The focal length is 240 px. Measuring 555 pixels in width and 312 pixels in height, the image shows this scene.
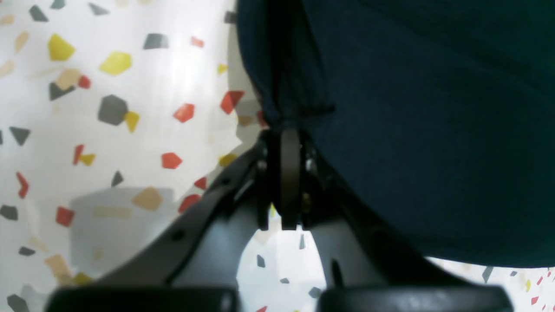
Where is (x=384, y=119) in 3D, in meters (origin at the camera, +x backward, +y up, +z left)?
(-0.145, 0.024, -0.063)

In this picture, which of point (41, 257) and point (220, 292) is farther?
point (41, 257)

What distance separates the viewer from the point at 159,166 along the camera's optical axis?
0.119 metres

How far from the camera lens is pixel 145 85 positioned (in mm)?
116

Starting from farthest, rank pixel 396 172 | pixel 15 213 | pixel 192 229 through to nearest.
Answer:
pixel 396 172, pixel 15 213, pixel 192 229

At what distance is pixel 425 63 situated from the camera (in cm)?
14.8

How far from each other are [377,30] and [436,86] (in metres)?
0.054

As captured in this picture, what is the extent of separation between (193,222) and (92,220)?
81 mm

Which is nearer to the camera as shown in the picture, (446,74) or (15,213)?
(15,213)

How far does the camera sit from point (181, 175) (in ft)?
0.397

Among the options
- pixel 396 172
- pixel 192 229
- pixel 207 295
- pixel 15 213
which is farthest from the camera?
pixel 396 172

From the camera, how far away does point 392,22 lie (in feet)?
0.461

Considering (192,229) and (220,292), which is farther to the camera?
(192,229)

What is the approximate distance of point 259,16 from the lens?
0.403 ft

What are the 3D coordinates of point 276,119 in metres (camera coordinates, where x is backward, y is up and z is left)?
(-0.123, 0.020, 0.003)

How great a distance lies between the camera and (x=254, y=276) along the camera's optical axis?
12.8 cm

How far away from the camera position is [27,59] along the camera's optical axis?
0.105 m

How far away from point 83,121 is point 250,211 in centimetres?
9.2

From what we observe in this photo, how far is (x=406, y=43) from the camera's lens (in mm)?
144

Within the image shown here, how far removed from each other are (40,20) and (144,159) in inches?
3.09

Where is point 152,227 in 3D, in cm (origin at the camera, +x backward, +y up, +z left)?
(-11.8, -3.5, 6.5)

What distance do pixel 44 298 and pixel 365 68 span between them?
203mm

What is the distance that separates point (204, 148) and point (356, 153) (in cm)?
8.7
